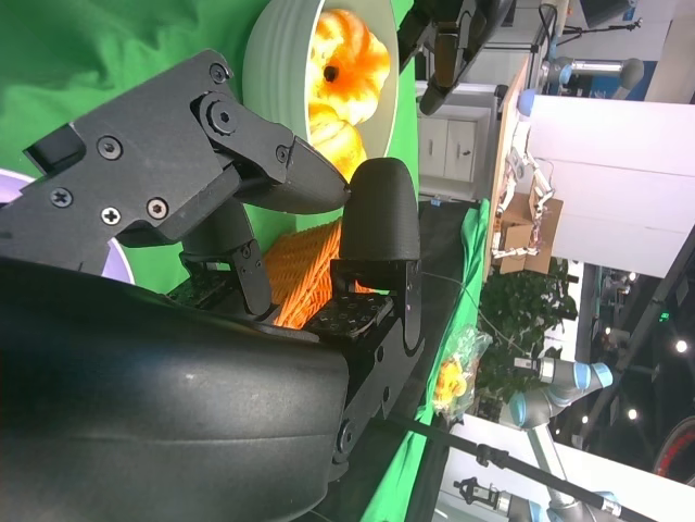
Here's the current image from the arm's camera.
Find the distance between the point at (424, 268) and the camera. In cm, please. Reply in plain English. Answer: The point at (424, 268) sits 121.6 centimetres from the camera.
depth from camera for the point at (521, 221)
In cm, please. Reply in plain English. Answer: The point at (521, 221) appears at a camera distance of 221.9 centimetres.
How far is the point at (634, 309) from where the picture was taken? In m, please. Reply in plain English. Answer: From the lens, the point at (634, 309) is about 4.613 metres away.
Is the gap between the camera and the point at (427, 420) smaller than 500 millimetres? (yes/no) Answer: no
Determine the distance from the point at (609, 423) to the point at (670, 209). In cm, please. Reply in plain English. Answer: The estimated distance from the point at (670, 209) to the point at (609, 423) is 357.0 centimetres.
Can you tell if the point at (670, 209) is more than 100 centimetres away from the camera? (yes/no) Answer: yes
